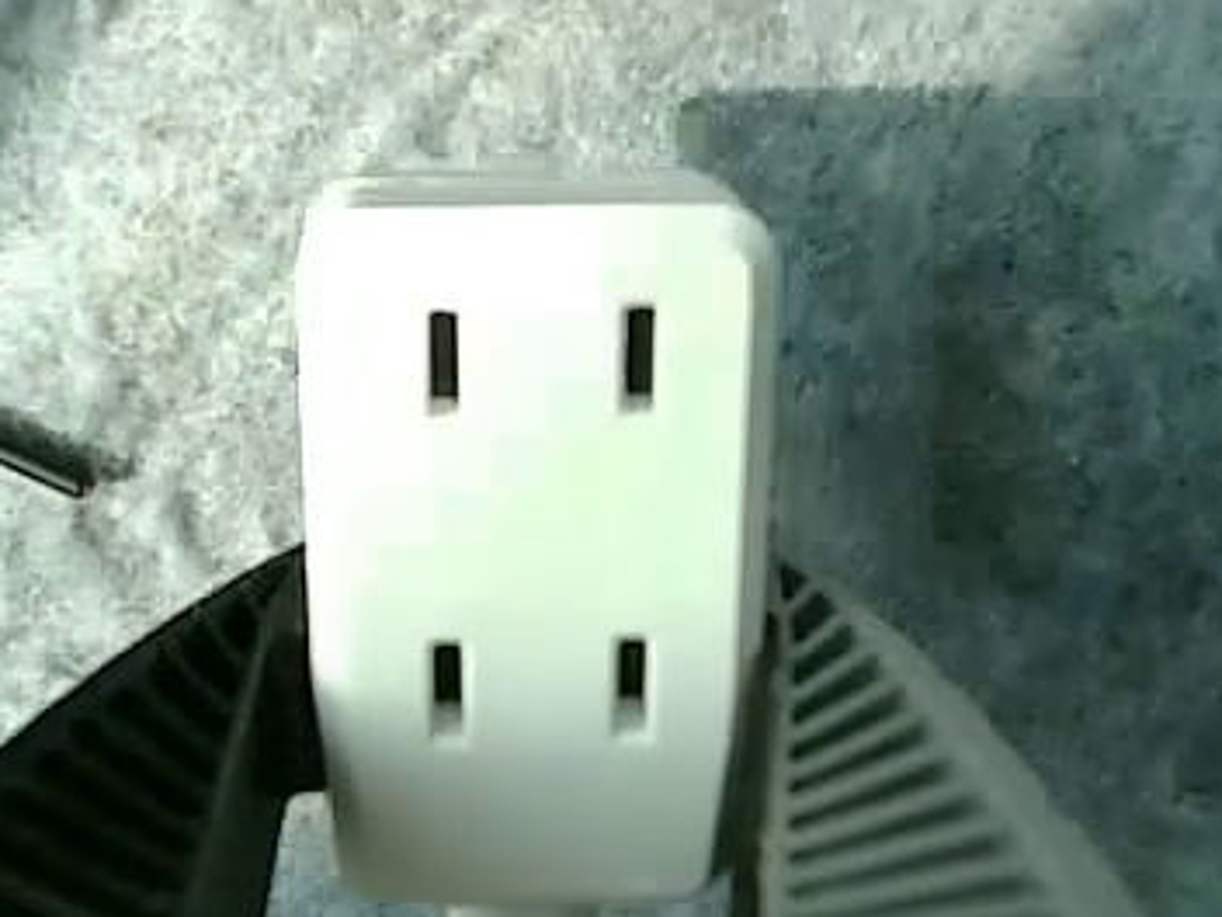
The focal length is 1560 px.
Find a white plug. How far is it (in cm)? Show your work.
Position in the image: (539, 356)
Edges: (307, 564), (765, 564)
Size in pixels = 765 - 307 = 458 px
Physical size ~ 3.2 cm
Distance = focal length * physical size / size in pixels = 1560 * 3.2 / 458 = 10.9 cm
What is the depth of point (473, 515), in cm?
10.8
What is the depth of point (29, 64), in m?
0.154
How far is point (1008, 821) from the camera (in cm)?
9.4
